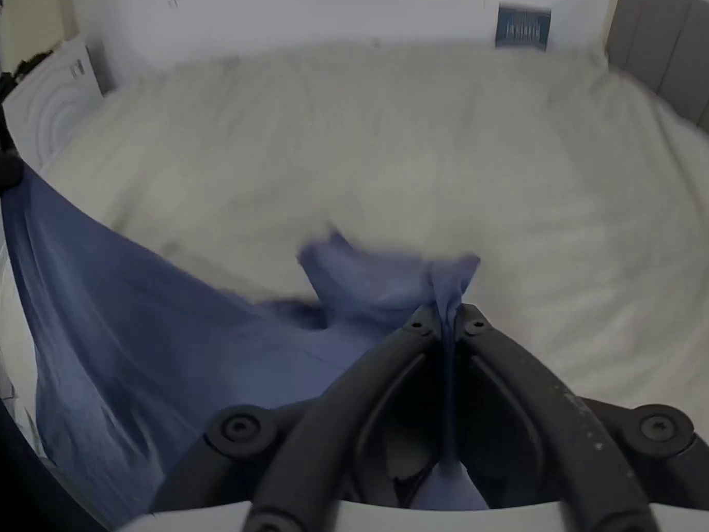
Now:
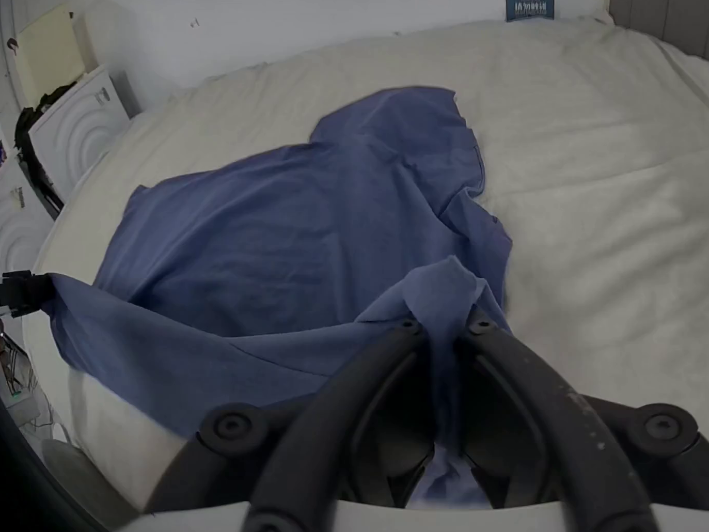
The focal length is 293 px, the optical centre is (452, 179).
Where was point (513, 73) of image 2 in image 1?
[486, 125]
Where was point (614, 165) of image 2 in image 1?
[572, 273]
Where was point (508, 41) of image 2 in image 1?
[491, 77]
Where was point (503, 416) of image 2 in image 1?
on the gripper
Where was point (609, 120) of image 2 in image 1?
[579, 208]
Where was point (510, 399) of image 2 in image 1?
on the gripper
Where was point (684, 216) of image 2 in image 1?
[632, 342]
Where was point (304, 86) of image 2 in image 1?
[265, 102]
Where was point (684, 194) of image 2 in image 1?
[639, 315]
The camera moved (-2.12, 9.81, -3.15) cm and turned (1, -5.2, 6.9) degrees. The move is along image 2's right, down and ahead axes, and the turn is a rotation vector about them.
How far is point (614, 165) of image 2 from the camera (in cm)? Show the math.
Match in image 1: (572, 273)
Lens distortion: too large to triangulate
Depth ≈ 28.6 cm
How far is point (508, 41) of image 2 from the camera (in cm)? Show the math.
Match in image 1: (491, 77)
Lens distortion: too large to triangulate
Depth ≈ 63.0 cm
